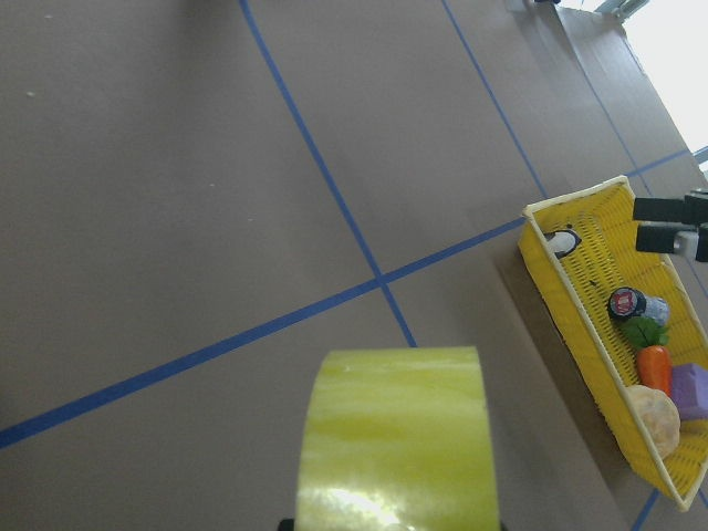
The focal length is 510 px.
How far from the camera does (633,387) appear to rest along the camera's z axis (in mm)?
634

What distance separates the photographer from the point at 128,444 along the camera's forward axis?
0.343 metres

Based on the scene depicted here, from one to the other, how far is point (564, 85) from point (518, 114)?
21.7cm

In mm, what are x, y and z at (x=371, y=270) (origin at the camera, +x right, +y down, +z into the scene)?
(17, 3, 523)

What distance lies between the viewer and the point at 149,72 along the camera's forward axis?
1.388ft

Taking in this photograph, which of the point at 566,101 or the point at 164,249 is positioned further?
the point at 566,101

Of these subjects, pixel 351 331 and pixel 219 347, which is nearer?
pixel 219 347

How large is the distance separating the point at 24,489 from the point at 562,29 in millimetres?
1108

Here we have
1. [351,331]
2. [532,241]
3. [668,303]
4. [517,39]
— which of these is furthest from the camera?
[517,39]

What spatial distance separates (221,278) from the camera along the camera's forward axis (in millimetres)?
417

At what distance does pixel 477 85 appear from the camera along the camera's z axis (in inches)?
29.58

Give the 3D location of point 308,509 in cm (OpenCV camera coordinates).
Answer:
(-1.1, 5.7, 12.1)

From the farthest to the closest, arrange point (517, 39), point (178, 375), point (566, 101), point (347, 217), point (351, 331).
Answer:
point (566, 101), point (517, 39), point (347, 217), point (351, 331), point (178, 375)

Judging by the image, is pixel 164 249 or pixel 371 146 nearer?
pixel 164 249

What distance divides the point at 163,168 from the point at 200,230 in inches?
2.23

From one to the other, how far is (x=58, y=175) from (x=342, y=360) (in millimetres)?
301

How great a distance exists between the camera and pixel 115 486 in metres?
0.332

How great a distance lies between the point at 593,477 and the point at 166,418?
0.565m

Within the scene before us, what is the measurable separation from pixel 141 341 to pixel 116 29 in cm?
25.4

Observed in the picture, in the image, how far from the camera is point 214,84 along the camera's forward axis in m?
0.460

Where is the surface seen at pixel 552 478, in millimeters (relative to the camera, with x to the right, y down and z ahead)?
(240, 255, 620)

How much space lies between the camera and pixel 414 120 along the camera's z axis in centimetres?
63.4

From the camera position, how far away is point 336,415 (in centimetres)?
13.6
